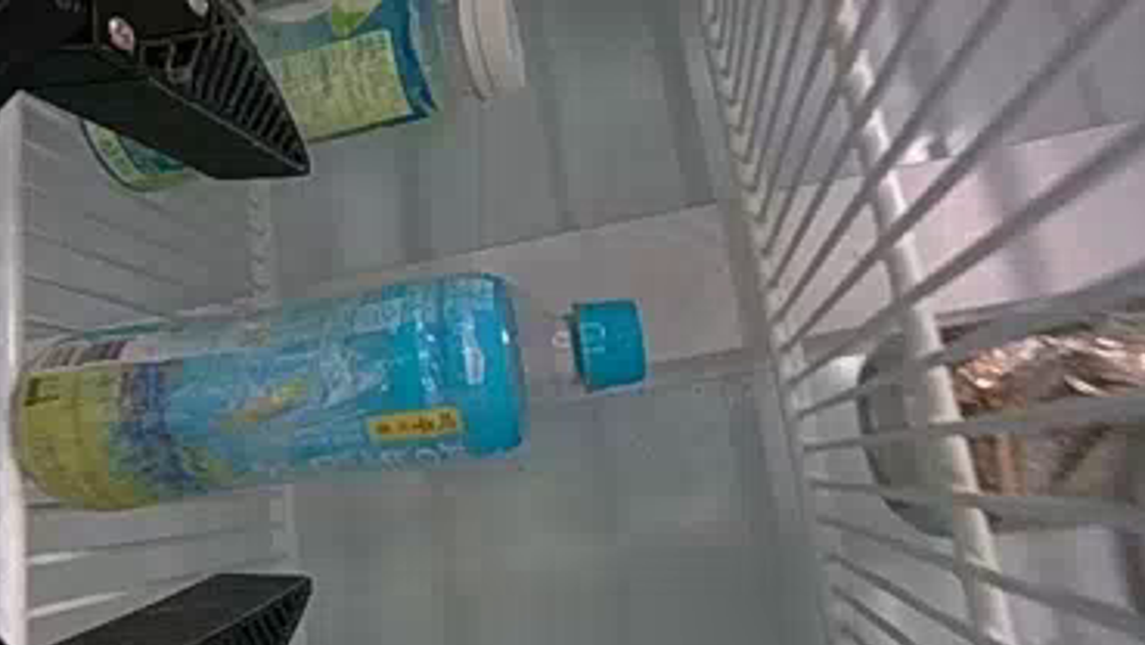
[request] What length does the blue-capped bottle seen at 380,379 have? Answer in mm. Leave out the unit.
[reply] 203
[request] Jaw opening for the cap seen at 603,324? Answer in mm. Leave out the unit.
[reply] 22
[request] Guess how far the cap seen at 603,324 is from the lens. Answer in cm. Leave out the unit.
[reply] 22.1
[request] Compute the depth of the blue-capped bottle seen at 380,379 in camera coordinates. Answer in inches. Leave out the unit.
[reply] 8.2
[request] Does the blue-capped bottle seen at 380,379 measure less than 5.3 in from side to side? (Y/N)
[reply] Y.
